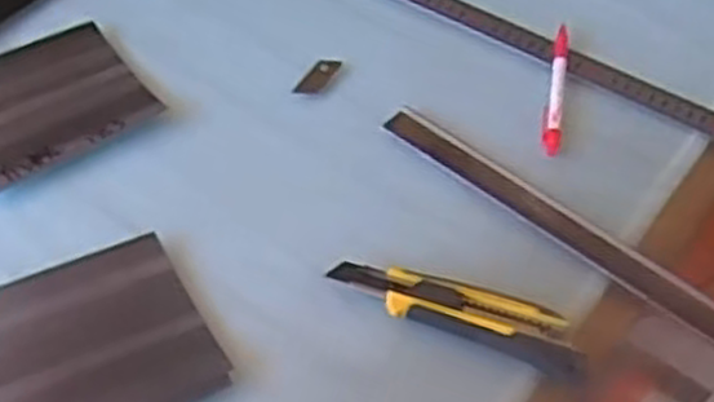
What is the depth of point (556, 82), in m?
0.70
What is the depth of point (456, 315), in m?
0.58
